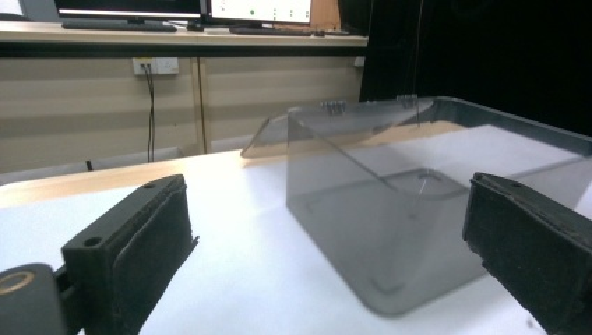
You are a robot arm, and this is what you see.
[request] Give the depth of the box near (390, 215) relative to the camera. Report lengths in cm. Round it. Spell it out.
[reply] Eighteen centimetres.
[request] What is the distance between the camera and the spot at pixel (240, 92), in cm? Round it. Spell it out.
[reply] One hundred fifty centimetres.
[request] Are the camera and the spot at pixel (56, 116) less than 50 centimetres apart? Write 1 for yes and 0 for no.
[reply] 0
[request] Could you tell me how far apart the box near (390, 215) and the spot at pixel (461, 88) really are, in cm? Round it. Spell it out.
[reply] One hundred thirty-nine centimetres.
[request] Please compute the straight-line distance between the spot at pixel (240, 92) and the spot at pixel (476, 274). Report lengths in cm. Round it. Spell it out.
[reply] One hundred forty centimetres.
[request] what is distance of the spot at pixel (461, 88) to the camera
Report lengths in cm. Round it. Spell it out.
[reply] One hundred thirty-three centimetres.
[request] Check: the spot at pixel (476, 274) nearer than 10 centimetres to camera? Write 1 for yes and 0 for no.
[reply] 0
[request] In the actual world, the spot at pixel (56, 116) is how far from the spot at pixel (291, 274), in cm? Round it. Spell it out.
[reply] One hundred thirty-two centimetres.
